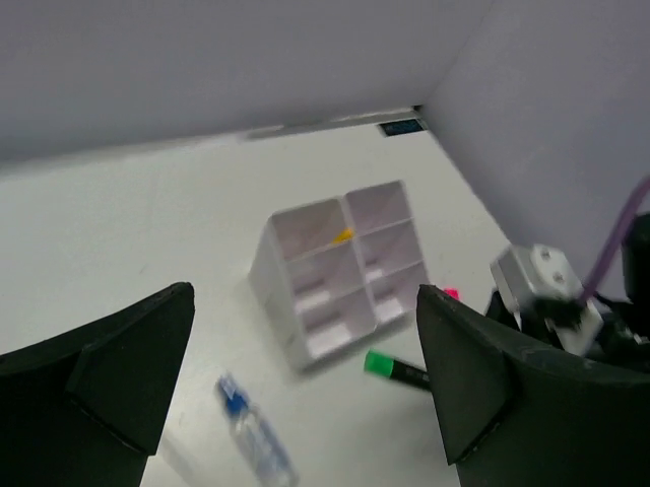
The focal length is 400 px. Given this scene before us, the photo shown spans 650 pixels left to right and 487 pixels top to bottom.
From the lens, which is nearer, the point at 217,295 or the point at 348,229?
the point at 348,229

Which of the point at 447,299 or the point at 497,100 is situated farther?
the point at 497,100

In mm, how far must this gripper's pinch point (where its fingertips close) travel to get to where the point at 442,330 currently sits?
54

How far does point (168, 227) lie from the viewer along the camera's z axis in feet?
1.690

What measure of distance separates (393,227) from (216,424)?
0.995 feet

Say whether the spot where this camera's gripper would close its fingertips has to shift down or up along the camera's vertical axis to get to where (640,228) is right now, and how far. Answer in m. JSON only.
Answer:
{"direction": "up", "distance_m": 0.029}

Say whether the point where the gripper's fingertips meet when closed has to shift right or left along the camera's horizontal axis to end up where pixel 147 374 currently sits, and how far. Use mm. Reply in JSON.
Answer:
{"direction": "left", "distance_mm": 42}

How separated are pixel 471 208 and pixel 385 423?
427mm

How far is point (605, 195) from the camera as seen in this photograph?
61.6cm

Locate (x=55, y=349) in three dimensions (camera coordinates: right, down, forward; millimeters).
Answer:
(-55, 22, 83)

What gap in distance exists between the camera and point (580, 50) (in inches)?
23.37

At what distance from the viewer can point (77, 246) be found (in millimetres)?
466

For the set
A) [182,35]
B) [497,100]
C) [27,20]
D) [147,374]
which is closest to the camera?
[147,374]

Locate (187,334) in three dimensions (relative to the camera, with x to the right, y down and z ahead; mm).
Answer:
(-47, 32, 144)

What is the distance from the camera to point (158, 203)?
1.730 feet

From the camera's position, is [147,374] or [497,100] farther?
[497,100]

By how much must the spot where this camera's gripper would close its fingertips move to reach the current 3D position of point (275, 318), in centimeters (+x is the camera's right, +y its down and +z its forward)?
(-4.4, 6.7, 32.3)

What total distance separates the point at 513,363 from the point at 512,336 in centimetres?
2.0

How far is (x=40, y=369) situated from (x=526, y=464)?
0.292 feet

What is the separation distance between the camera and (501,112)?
0.723m

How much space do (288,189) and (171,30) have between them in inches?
10.12

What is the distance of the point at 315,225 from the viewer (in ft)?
1.568

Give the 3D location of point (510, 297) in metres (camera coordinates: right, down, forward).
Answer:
(0.129, 0.034, 0.265)

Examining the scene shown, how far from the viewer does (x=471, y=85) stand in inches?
29.85

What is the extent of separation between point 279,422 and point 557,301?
1.056 feet

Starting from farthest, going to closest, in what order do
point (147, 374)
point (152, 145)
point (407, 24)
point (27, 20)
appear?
point (407, 24), point (152, 145), point (27, 20), point (147, 374)

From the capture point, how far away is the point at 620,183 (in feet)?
1.954
